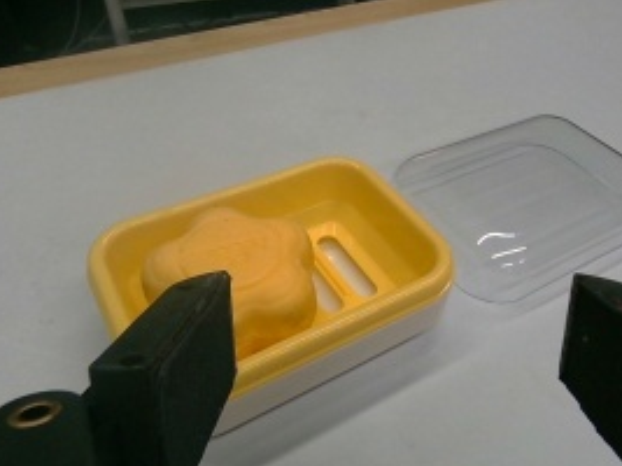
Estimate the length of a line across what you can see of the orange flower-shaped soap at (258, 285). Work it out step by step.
Actual size ≈ 5.7 cm
Opposite edges: (184, 236), (313, 321)
Size in the image = √((313 - 184)² + (321 - 236)²) = 154 px
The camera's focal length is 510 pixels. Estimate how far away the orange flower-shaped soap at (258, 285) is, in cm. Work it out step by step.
Depth = focal length × actual size / size in the image = 510 × 5.7 / 154 = 18.9 cm
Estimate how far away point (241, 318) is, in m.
0.17
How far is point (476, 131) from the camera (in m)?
0.33
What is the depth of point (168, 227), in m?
0.21
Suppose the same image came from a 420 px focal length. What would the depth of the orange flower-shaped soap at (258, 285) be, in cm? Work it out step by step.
Depth = focal length × actual size / size in the image = 420 × 5.7 / 154 = 15.5 cm
